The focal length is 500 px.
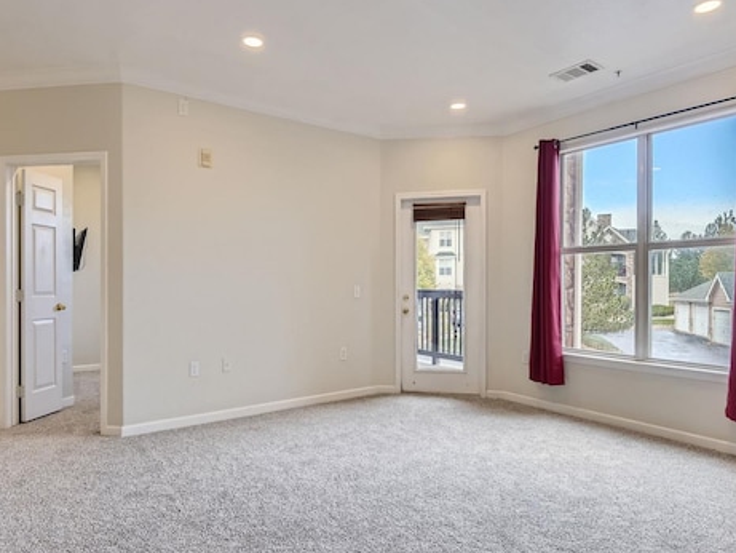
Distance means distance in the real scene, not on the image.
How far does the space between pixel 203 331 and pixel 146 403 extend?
688mm

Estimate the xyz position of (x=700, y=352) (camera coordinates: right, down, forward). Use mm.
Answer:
(2401, 556, 3646)

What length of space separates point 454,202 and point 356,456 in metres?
2.83

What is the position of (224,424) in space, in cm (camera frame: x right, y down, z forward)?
(-115, 119, 391)

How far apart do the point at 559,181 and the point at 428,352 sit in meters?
2.07

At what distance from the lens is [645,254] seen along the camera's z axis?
3.95m

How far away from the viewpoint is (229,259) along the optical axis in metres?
4.13

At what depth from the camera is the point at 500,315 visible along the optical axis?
489 cm

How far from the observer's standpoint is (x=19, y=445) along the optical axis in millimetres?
3337

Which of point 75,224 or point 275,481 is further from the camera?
point 75,224

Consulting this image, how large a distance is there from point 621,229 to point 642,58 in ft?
4.19

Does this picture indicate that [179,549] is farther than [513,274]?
No

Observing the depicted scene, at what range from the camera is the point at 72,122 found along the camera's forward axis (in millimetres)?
3684

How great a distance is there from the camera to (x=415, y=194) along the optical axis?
5.06 metres

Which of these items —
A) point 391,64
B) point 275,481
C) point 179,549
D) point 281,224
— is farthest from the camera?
point 281,224

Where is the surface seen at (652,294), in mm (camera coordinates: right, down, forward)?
(2206, 151, 3926)

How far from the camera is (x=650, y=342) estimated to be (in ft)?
12.8

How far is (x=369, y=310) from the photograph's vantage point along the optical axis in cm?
501

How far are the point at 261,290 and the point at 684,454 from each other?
3371 mm

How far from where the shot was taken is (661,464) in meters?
3.14

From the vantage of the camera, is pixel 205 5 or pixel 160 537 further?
pixel 205 5

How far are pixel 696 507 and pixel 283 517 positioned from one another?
209cm

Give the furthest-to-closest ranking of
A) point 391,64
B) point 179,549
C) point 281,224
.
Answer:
point 281,224 > point 391,64 > point 179,549
